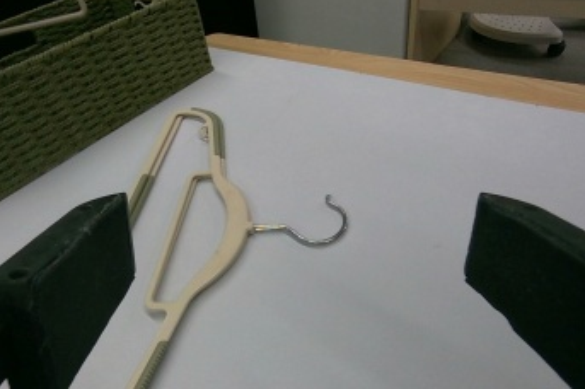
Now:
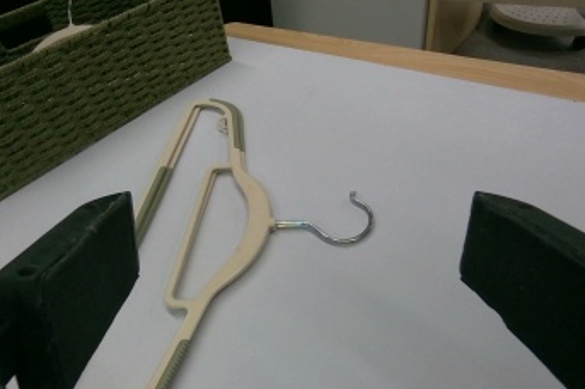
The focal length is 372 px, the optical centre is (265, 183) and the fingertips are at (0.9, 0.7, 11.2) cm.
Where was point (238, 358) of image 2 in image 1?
[215, 357]
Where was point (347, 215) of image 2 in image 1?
[322, 218]
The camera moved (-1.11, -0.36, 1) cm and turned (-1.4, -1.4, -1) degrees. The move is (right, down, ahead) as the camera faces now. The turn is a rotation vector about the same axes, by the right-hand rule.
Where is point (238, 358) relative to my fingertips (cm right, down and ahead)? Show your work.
Same point in image 1: (215, 357)
Lens distortion: small
With the camera's turn undone = (215, 357) rotated by (1.4, 1.4, 1) degrees = (222, 345)
Parallax in x = 222 - 238 = -16 px
Pixels from centre = 222 - 265 = -43 px
Depth = (focal length × move right - pixels from centre × move ahead) / parallax = (372 × (-1.11) - (-43) × 1) / (-16) = (-412.92 - (-43)) / (-16) = -369.92 / (-16) = 23.1 cm
Right of the camera = (x - centre x) × depth / focal length = (238 - 265) × 23.1 / 372 = -1.7 cm
Down from the camera = (y - centre y) × depth / focal length = (358 - 183) × 23.1 / 372 = 10.9 cm
Offset = (right, down, depth) - fingertips = (-1.7, 10.9, 23.1) - (0.9, 0.7, 11.2) = (-2.6, 10.2, 11.9) cm
Is that point where the fingertips would close? no
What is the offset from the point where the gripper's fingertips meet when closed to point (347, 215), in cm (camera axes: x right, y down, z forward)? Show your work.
Same point in image 1: (322, 218)
Lens distortion: small
With the camera's turn undone = (322, 218) rotated by (1.4, 1.4, 1) degrees = (331, 210)
Parallax in x = 331 - 347 = -16 px
Pixels from centre = 331 - 265 = 66 px
Depth = (focal length × move right - pixels from centre × move ahead) / parallax = (372 × (-1.11) - 66 × 1) / (-16) = (-412.92 - 66) / (-16) = -478.92 / (-16) = 29.9 cm
Right of the camera = (x - centre x) × depth / focal length = (347 - 265) × 29.9 / 372 = 6.6 cm
Down from the camera = (y - centre y) × depth / focal length = (215 - 183) × 29.9 / 372 = 2.6 cm
Offset = (right, down, depth) - fingertips = (6.6, 2.6, 29.9) - (0.9, 0.7, 11.2) = (5.7, 1.9, 18.7) cm
Is that point where the fingertips would close? no
